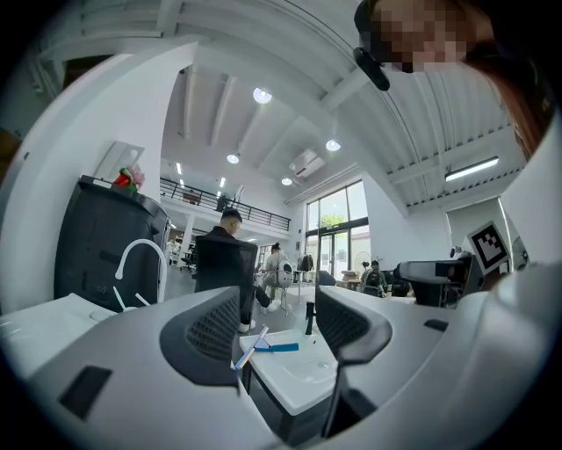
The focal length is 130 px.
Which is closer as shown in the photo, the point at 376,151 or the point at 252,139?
the point at 376,151

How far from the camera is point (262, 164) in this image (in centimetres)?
694.2

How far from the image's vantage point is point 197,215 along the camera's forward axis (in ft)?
18.651

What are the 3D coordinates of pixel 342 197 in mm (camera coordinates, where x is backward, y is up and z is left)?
(-5952, 1244, -2964)

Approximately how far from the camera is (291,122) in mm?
4638

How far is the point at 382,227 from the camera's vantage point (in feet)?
12.666

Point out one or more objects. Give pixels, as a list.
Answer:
- squeegee [263, 345]

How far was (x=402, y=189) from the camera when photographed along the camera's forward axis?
245.4 centimetres

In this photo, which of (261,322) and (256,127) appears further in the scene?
(256,127)

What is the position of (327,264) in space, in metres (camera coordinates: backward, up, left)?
(-5.714, -1.852, -2.143)

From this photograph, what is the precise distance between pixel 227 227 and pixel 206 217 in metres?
5.622

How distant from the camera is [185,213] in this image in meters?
5.410

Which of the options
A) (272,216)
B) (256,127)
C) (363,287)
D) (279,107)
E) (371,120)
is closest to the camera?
(371,120)

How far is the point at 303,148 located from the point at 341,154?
5.837 ft

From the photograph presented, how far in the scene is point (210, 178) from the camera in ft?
21.165

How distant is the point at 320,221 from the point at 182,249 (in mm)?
6853

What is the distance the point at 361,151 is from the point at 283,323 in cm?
278.4

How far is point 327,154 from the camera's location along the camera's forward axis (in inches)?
224.55
